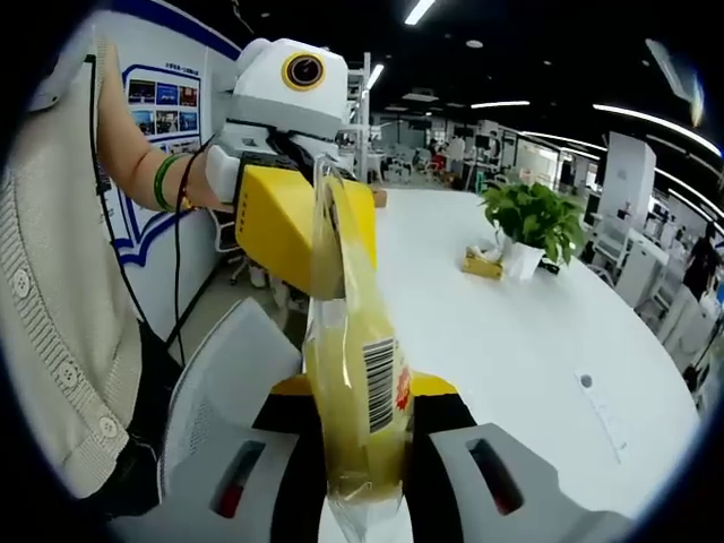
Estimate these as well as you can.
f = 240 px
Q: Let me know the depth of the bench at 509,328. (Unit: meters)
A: around 0.493 m
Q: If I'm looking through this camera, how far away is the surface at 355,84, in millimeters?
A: around 2020 mm
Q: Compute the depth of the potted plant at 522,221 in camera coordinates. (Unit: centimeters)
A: around 57.5 cm
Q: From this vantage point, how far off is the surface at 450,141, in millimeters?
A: around 5176 mm
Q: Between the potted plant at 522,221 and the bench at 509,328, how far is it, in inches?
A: around 12.4 in
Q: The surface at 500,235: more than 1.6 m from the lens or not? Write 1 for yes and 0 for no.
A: 0
